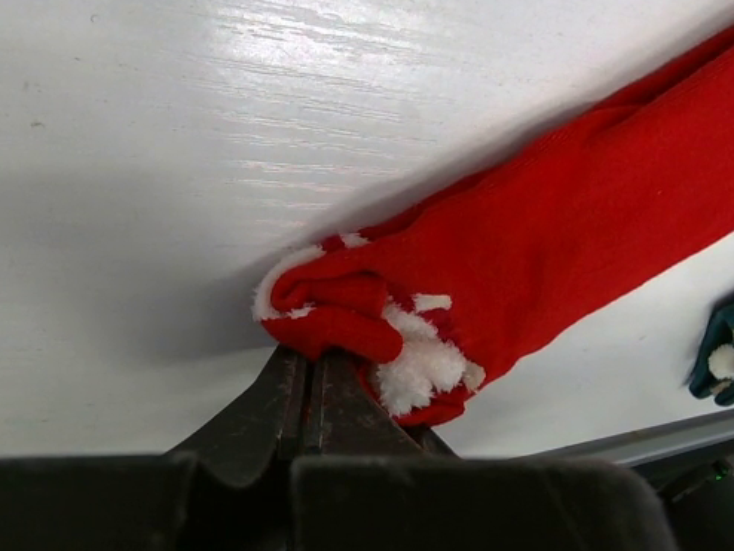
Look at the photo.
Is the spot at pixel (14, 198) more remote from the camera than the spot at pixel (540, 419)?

No.

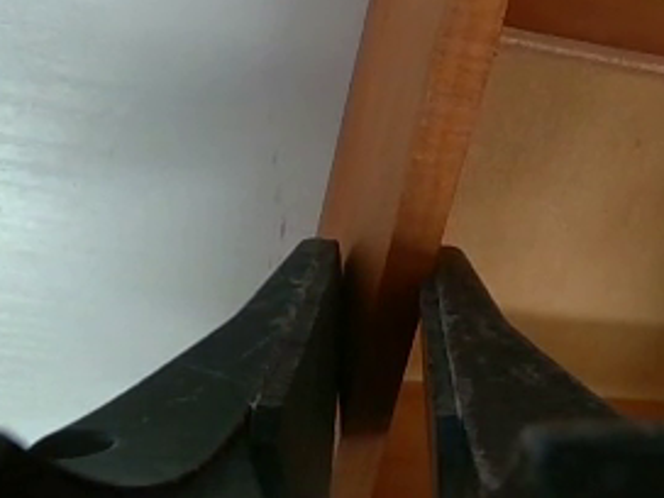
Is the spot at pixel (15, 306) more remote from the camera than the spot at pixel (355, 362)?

Yes.

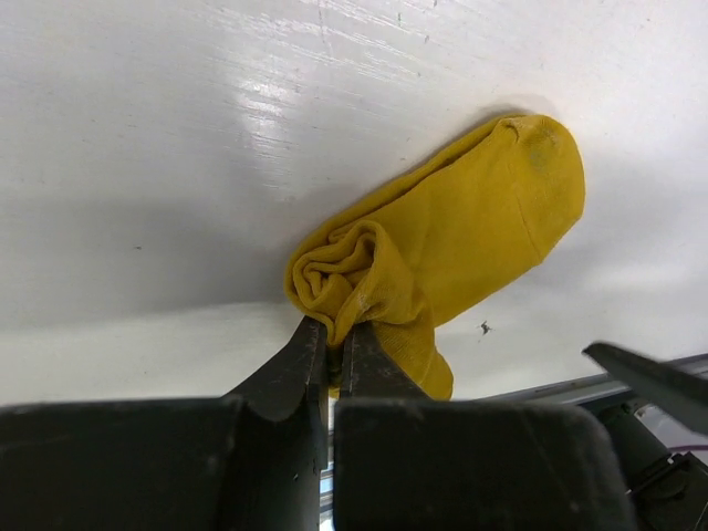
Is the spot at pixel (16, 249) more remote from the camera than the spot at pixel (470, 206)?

No.

